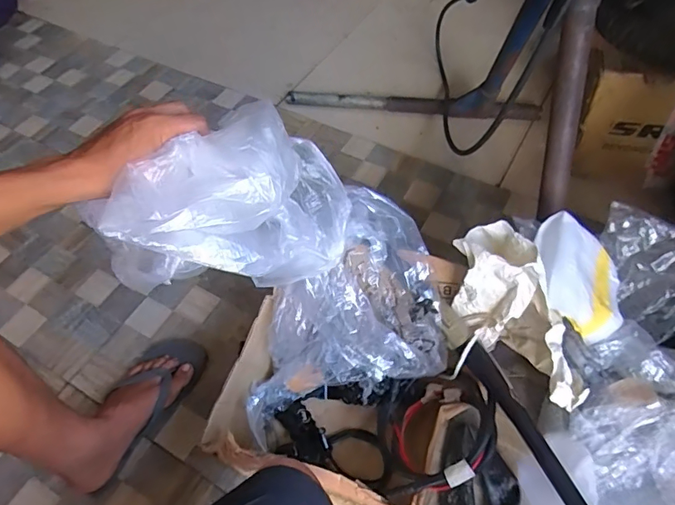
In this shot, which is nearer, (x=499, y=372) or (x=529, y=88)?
(x=499, y=372)

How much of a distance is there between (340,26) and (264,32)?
0.883 feet

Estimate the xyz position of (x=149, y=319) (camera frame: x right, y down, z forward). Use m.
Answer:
(-0.355, 0.128, 0.891)

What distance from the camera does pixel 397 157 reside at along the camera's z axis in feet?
3.649

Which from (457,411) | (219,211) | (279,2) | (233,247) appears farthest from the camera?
(279,2)

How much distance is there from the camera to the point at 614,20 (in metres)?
0.914

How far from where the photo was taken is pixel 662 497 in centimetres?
55.2

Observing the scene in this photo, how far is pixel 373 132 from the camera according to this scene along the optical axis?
1.148 meters

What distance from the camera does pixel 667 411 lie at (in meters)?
0.580

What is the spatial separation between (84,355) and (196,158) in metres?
0.583

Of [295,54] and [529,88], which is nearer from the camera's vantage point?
[529,88]

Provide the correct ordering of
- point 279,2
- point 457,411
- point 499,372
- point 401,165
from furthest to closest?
point 279,2 > point 401,165 > point 457,411 > point 499,372

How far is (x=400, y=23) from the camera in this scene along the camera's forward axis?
1506 mm

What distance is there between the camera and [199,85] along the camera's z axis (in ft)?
4.265

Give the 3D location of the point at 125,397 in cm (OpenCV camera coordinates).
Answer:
(-33.6, 23.1, 74.7)

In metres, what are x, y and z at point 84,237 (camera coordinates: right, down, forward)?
(-0.540, -0.033, 1.008)

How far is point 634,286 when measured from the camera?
687 millimetres

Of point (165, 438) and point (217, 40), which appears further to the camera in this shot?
point (217, 40)

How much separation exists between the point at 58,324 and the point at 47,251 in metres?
0.198

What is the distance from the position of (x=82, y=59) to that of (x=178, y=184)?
1.213 meters

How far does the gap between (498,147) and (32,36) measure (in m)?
1.430

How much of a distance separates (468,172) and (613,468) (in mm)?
663

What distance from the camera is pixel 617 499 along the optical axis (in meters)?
0.592
